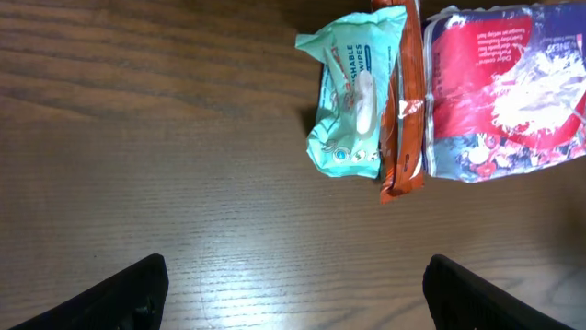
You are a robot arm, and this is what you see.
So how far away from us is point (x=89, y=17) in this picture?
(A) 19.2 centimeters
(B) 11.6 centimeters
A
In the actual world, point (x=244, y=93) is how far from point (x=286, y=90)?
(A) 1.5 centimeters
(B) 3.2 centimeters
B
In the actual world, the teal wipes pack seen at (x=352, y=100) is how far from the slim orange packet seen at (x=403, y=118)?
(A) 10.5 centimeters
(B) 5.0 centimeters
B
